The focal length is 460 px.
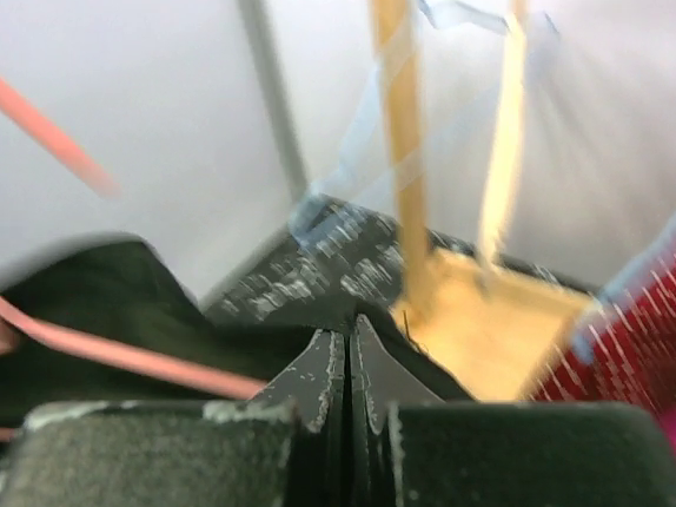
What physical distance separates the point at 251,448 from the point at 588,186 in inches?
28.36

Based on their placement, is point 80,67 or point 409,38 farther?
point 80,67

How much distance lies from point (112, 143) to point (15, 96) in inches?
5.30

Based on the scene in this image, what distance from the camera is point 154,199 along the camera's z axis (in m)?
0.788

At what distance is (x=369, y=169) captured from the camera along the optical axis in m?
0.898

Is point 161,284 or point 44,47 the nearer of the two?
point 161,284

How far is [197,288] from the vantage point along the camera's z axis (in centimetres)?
86.4

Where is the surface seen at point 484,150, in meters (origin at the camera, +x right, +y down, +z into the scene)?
(0.227, -0.160, 0.709)

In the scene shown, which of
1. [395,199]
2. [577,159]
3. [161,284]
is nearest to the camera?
[161,284]

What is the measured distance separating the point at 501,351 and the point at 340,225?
42.2 centimetres

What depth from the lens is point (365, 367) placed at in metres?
0.096

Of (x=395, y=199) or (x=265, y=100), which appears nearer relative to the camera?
(x=395, y=199)

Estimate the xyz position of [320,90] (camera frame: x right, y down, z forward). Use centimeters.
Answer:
(-3.1, -29.6, 84.3)

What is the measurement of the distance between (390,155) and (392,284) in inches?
13.73

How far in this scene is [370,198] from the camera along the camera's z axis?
0.956 m

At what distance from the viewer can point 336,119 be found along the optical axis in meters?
0.867

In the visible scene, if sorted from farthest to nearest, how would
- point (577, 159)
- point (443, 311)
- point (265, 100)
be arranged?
point (265, 100) → point (443, 311) → point (577, 159)

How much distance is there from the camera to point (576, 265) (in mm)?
744

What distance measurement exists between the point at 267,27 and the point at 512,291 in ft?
2.031

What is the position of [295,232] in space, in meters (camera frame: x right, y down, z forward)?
(-0.089, -0.043, 0.965)

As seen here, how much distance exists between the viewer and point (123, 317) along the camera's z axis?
23.5 centimetres

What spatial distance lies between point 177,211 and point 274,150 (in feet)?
0.829

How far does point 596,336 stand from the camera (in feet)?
0.847
